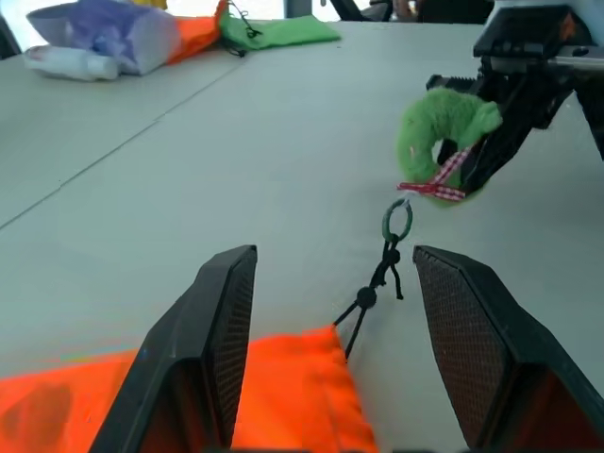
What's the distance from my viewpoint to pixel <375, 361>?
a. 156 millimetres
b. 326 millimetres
a. 156 millimetres
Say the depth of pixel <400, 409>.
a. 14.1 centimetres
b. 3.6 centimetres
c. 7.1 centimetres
a. 14.1 centimetres
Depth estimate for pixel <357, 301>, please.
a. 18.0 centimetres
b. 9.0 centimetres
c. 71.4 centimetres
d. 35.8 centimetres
a. 18.0 centimetres
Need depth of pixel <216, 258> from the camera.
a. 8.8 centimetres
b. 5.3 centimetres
a. 8.8 centimetres
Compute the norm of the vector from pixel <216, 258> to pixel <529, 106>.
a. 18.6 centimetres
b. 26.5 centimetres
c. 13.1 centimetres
a. 18.6 centimetres
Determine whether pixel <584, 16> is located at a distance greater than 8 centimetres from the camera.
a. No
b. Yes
b. Yes
